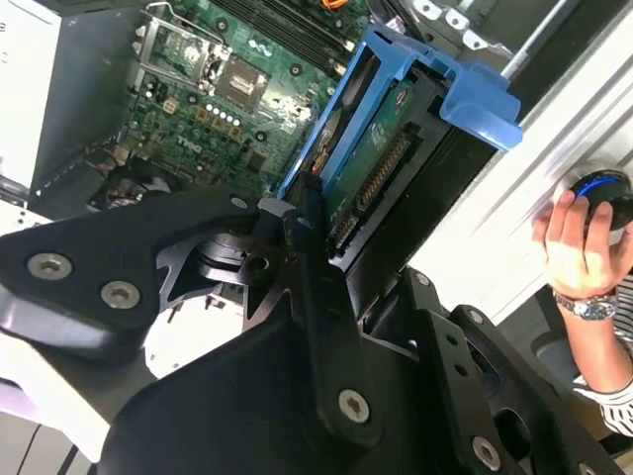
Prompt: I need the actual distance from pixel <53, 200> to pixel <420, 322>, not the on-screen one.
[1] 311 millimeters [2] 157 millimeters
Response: 1

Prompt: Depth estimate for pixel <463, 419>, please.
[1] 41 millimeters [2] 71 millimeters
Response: 2

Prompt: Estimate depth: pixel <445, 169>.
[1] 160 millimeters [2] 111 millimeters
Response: 2

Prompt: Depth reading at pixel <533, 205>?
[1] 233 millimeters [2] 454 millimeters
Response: 2

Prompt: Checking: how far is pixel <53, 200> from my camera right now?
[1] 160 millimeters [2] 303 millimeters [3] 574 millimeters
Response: 2

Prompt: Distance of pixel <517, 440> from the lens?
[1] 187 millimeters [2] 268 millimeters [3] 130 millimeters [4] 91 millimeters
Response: 4

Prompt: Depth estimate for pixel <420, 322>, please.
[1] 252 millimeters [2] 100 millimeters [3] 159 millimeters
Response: 2

